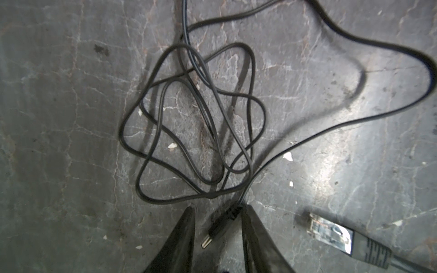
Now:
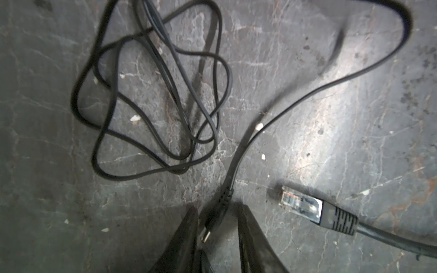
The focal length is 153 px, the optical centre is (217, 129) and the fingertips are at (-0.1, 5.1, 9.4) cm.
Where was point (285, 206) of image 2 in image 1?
[315, 234]
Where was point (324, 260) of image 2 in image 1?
out of view
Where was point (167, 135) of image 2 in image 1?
[200, 161]
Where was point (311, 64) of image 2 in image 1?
[338, 98]
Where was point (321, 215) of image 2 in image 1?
[352, 245]
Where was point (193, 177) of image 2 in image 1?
[223, 201]
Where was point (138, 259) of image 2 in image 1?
out of view
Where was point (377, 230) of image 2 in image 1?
[413, 264]
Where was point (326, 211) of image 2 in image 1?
[357, 242]
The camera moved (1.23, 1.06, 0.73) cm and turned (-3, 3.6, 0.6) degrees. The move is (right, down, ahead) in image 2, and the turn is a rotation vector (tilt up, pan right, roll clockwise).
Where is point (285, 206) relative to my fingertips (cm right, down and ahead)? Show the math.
Match in image 1: (315, 234)
Lens distortion: small
Without the rotation = (315, 234) rotated by (3, -3.6, -0.6) degrees = (300, 218)
Disparity in x = 300 - 285 = 15 px
Pixels from centre = 300 - 217 = 83 px
Depth = (focal length · move right - pixels from centre · move ahead) / disparity = (153 · 1.23 - 83 · 0.73) / 15 = (188.19 - 60.59) / 15 = 127.6 / 15 = 8.5 cm
Right of the camera ≈ 3.8 cm
Down from the camera ≈ 4.0 cm
Offset = (right, down, depth) - fingertips = (3.8, 4.0, 8.5) - (-0.1, 5.1, 9.4) = (3.9, -1.1, -0.9) cm
If I closed now, would that point be between the fingertips? maybe
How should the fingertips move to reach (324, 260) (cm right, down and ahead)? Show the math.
Match in image 1: out of view, so can't triangulate
Depth by eye ≈ 10.5 cm
Right of the camera ≈ 7.4 cm
Down from the camera ≈ 8.4 cm
Offset = (right, down, depth) - fingertips = (7.4, 8.4, 10.5) - (-0.1, 5.1, 9.4) = (7.5, 3.3, 1.1) cm
If I closed now, would that point be between the fingertips? no
